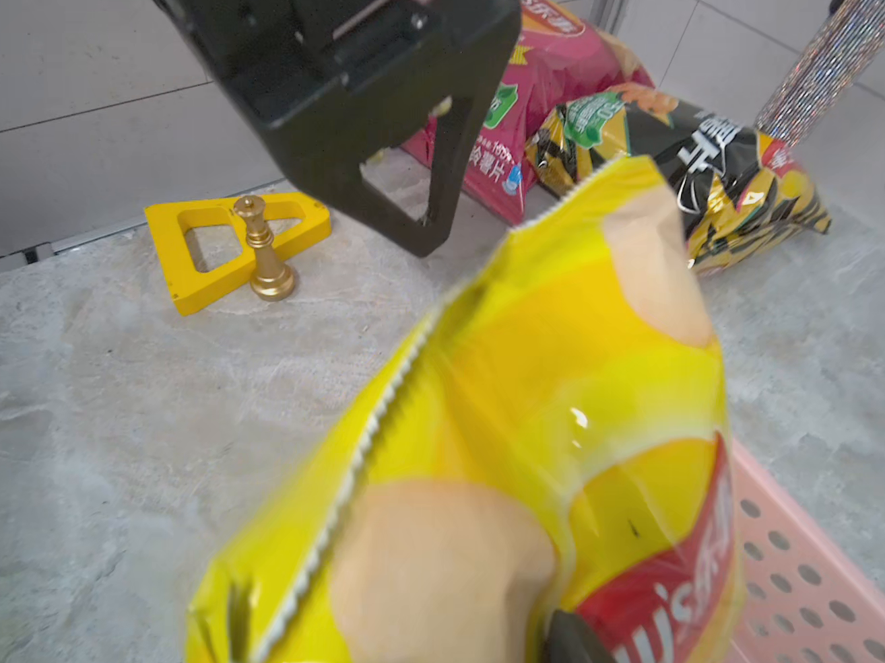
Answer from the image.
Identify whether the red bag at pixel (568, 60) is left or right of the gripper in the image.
Right
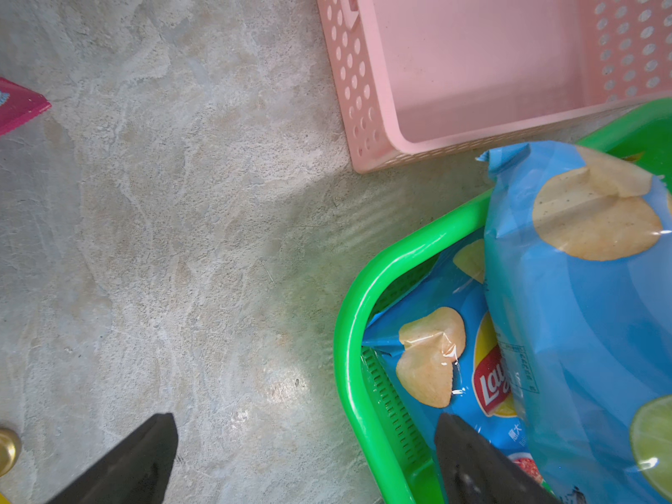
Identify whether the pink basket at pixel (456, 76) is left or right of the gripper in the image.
Right
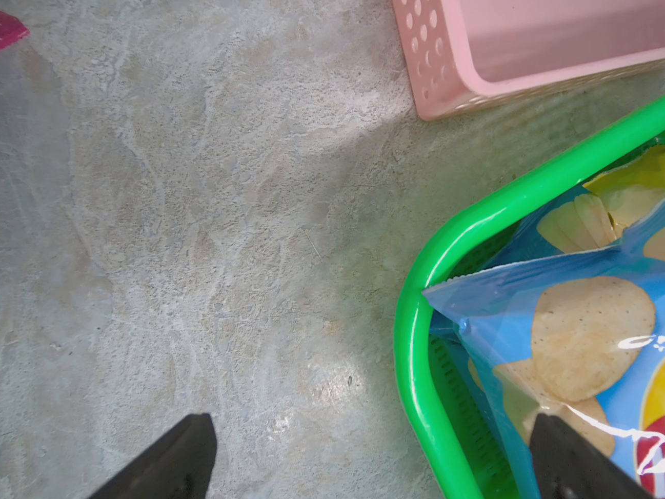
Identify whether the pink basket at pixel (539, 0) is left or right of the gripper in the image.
Right
